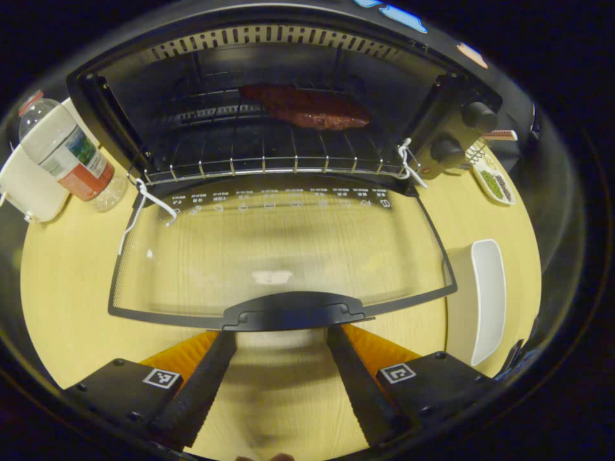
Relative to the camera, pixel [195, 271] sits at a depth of 14.9 centimetres.
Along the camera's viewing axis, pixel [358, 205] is 19.9 centimetres out.
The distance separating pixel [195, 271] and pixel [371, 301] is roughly 15.0 centimetres.
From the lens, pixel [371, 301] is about 15.7 centimetres away.
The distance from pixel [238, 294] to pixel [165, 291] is 6.6 centimetres.
